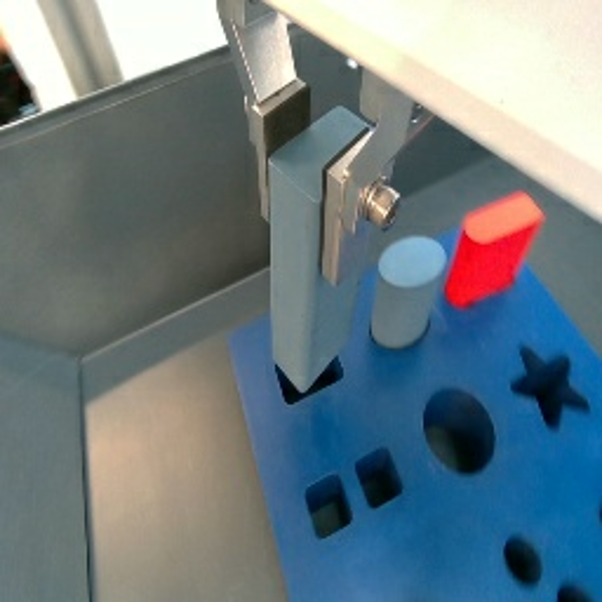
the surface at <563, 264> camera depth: 33.9 cm.
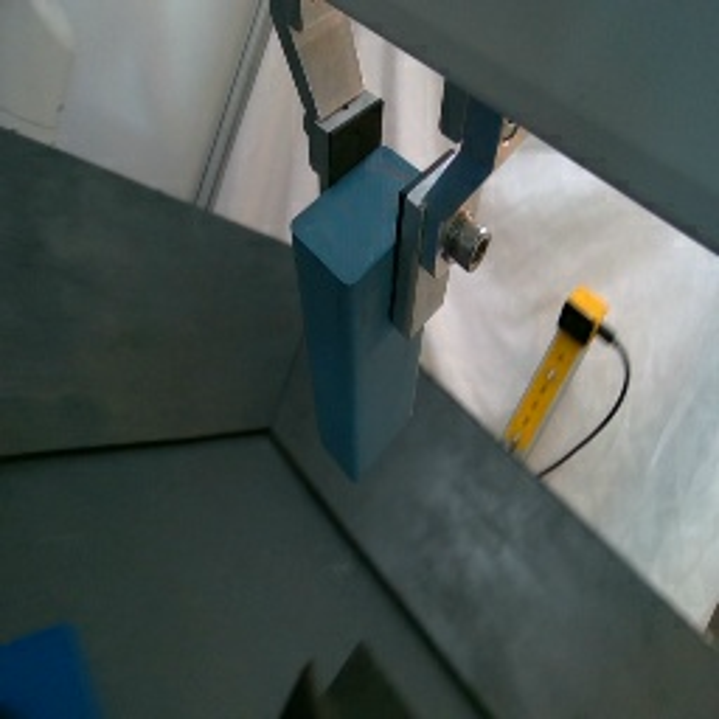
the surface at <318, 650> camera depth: 38.2 cm.
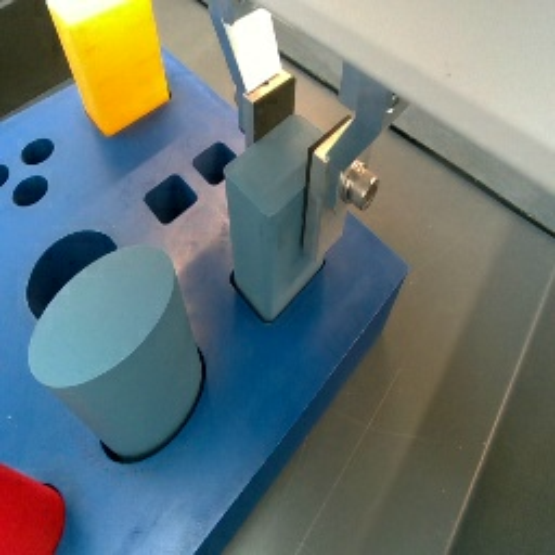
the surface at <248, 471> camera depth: 12.5 cm.
